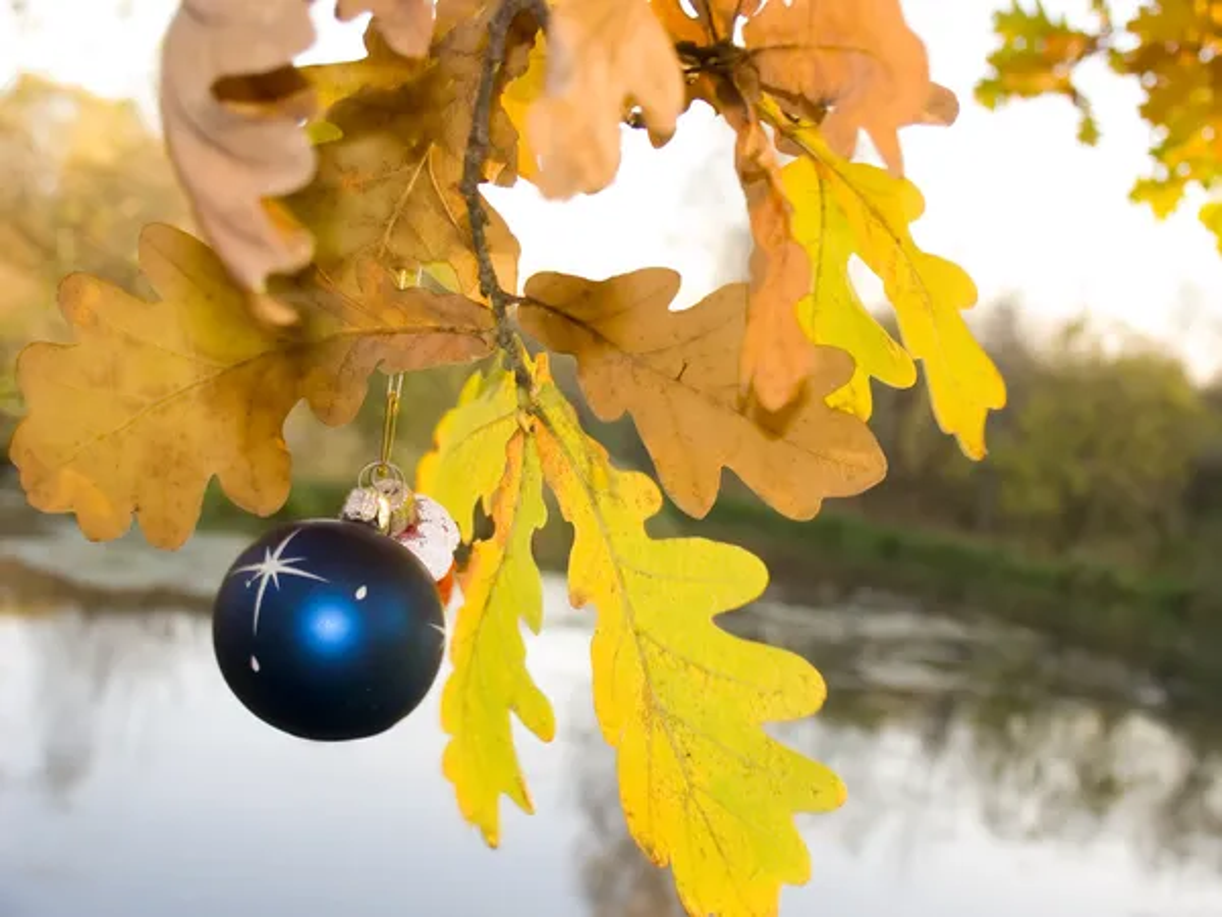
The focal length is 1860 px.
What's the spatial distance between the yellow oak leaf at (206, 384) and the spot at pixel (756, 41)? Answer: ~16.3cm
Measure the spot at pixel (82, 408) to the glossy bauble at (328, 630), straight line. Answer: ~8.4cm
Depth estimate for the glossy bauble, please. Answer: ~47.6cm
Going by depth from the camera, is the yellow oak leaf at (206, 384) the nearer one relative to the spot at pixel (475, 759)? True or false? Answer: true
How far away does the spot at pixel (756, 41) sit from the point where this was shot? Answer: ~43.6cm
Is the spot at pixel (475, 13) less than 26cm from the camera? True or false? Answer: false
